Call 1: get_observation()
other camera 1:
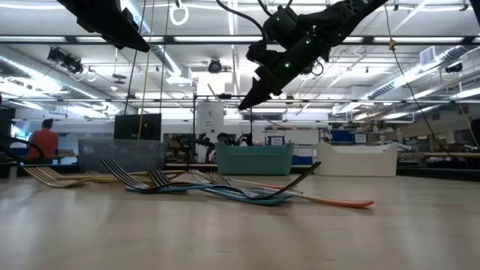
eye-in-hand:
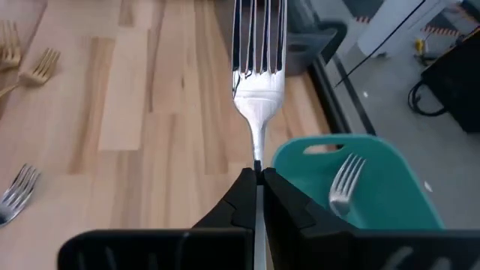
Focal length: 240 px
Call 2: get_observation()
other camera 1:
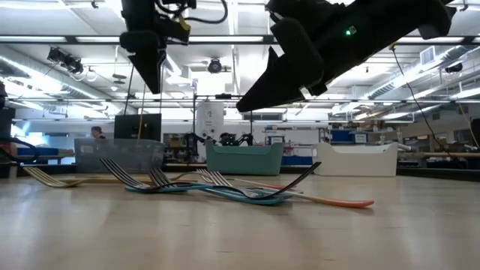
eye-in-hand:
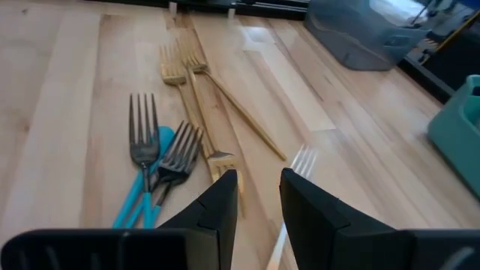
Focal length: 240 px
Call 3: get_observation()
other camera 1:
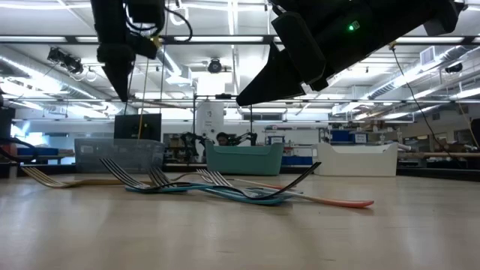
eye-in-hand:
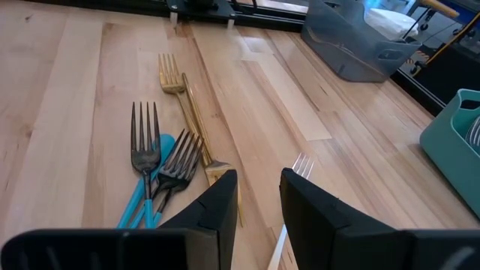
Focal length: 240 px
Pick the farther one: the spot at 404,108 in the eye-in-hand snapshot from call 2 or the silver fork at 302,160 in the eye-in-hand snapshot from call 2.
spot at 404,108 in the eye-in-hand snapshot from call 2
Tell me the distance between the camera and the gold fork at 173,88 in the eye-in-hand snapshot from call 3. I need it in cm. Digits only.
29.5
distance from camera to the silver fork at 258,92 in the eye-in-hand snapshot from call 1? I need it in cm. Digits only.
11.5
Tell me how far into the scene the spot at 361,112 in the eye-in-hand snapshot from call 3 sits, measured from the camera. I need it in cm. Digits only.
37.4
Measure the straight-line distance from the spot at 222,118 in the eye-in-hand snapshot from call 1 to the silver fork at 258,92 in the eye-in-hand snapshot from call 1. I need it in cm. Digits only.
19.9
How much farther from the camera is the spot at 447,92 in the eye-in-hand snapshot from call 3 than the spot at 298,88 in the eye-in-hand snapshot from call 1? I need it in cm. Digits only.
148.2
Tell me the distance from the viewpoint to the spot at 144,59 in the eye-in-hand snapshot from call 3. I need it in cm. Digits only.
32.9
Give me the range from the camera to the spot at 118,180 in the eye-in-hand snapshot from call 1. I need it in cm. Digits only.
24.2
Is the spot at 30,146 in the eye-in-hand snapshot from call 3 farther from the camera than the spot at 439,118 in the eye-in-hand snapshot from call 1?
No.
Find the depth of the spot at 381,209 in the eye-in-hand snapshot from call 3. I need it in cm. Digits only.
25.1
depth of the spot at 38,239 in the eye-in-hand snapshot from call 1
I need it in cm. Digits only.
20.2
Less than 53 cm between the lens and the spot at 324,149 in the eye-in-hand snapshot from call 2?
Yes.
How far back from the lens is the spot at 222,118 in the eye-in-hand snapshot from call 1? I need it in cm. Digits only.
31.1
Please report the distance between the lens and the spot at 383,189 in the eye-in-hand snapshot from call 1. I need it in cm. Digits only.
25.6
